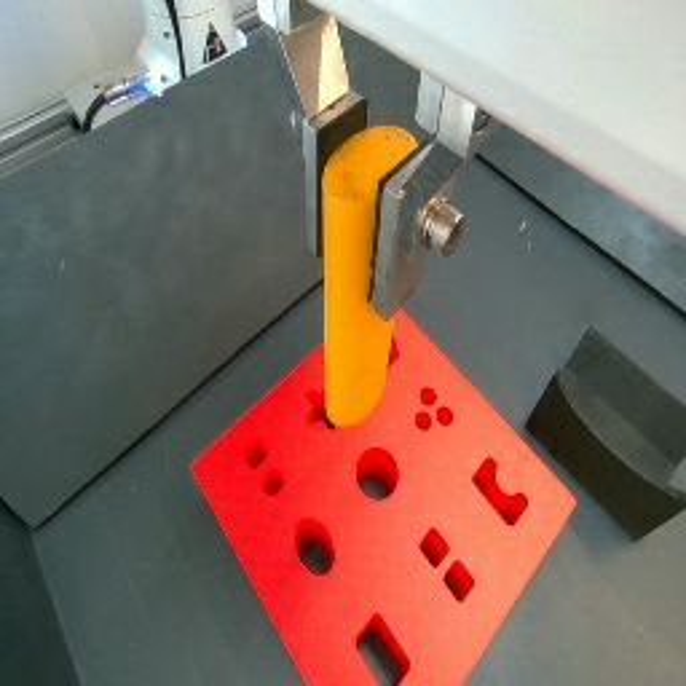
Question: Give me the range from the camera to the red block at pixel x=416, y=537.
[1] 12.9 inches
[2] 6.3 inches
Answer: [1]

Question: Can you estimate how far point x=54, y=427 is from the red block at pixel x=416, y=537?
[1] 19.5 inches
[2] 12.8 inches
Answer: [2]

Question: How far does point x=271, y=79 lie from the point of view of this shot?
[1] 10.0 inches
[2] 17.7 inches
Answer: [2]

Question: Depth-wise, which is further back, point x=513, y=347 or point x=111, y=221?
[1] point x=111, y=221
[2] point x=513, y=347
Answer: [2]

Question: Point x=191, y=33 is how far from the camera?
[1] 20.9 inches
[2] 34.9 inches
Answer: [1]

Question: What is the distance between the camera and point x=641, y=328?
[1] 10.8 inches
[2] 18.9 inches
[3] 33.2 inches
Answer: [2]

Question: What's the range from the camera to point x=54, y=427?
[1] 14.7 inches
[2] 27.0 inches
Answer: [1]

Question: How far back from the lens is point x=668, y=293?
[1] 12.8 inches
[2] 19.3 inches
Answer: [2]

